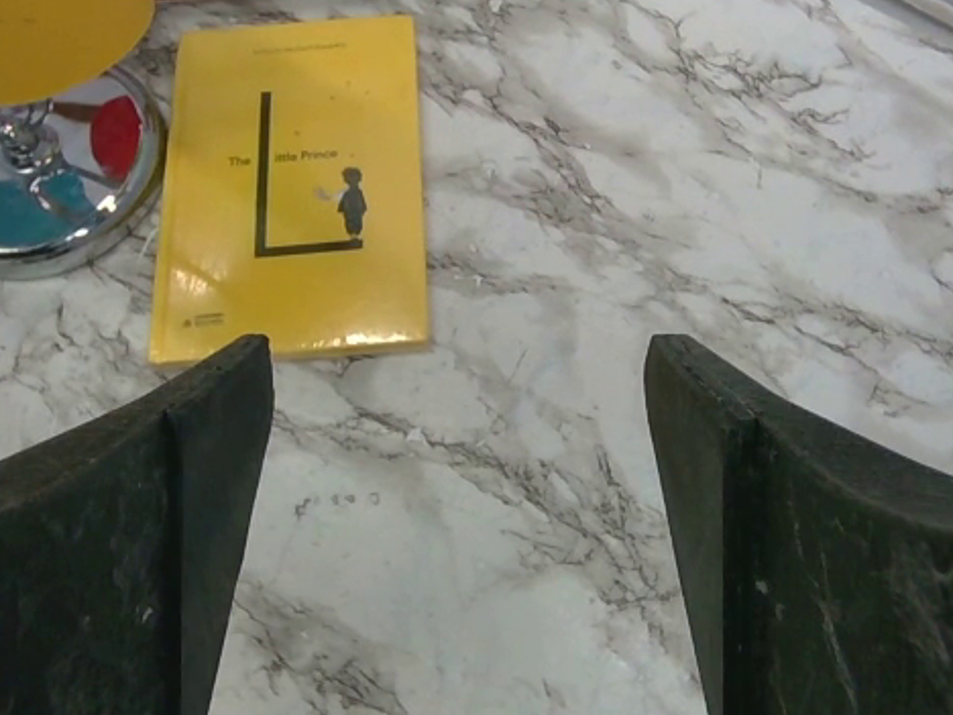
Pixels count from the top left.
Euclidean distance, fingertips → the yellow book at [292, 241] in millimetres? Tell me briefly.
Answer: Distance from the claw tips to the yellow book at [292, 241] is estimated at 313mm.
